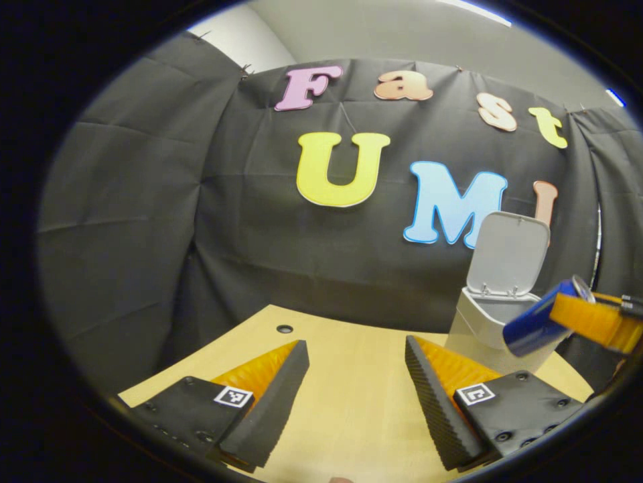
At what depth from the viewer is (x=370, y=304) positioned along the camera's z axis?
763mm

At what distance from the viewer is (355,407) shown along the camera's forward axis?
0.342 metres

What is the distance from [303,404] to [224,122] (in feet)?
4.284

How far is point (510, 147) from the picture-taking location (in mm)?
508

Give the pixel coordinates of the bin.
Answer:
[486,325]

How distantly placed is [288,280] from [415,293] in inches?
19.72

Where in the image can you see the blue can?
[539,324]

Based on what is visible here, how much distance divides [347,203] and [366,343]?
56.2 cm

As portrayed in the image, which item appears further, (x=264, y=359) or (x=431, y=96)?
(x=431, y=96)

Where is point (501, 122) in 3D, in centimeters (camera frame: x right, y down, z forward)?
(70.1, -58.2, 50.8)

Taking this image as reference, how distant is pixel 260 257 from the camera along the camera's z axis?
34.25 inches

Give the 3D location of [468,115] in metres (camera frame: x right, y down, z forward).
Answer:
(0.562, -0.603, 0.570)

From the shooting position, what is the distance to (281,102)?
0.807 metres

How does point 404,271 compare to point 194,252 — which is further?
point 194,252

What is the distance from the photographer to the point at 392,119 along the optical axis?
69.5 centimetres

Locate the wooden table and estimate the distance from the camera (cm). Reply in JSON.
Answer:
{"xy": [348, 410], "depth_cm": 33.3}

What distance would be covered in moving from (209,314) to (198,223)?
0.541 m

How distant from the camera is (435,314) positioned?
2.246 feet

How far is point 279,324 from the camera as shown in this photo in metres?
0.730

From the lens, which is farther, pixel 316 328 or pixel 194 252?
pixel 194 252

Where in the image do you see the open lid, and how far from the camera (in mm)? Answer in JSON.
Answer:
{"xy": [508, 253], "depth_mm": 352}
